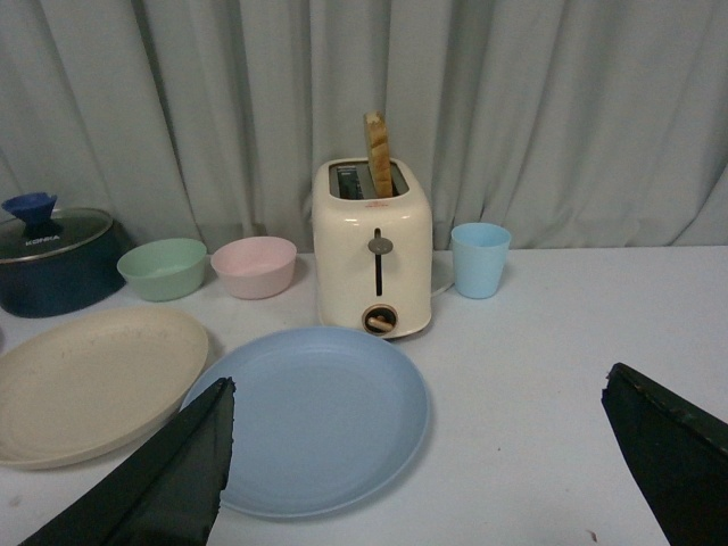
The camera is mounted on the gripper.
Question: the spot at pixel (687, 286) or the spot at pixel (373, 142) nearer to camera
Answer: spot at pixel (373, 142)

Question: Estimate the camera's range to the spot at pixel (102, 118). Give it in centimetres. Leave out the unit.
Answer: 59.4

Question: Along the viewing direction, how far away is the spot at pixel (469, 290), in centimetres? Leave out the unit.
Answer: 60.4

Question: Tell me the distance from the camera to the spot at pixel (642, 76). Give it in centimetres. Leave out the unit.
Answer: 57.6

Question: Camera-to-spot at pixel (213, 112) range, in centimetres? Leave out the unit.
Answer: 58.4

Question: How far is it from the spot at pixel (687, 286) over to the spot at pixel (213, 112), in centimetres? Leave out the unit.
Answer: 68.5

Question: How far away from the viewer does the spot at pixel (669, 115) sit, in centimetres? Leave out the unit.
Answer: 60.3

